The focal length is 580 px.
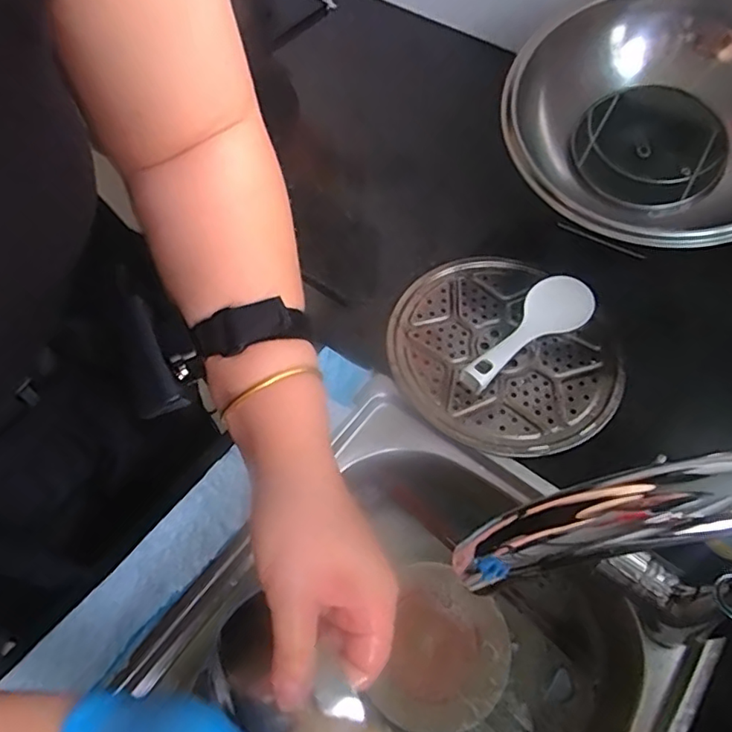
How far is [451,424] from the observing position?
1.849 feet

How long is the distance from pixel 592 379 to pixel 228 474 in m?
0.38

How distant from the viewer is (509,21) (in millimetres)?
840

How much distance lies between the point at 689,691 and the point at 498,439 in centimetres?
24.5

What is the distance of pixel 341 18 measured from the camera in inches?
37.44

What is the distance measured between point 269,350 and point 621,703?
1.496ft

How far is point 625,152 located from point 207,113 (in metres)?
0.54

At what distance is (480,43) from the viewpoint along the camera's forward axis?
88.2cm

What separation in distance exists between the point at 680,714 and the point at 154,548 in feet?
1.47

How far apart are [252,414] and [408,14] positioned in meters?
0.86

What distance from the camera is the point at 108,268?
32.4cm

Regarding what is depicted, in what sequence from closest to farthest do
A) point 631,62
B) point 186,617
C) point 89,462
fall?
point 89,462 → point 186,617 → point 631,62

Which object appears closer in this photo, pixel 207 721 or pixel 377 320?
pixel 207 721

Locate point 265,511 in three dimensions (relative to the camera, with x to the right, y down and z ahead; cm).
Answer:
(-5.3, 7.7, 30.6)

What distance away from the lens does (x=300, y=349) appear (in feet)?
1.12

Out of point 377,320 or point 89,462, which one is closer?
point 89,462

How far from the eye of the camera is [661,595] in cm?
43.3

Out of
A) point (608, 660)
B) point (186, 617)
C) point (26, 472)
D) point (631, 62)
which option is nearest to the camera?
point (26, 472)

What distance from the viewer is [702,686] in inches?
17.73

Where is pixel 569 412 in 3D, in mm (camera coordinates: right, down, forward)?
(203, 46, 574)

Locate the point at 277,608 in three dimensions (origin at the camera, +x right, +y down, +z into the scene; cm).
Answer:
(-4.5, 12.5, 29.5)

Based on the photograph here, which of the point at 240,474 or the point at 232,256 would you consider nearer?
the point at 232,256

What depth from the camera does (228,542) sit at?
0.51 m
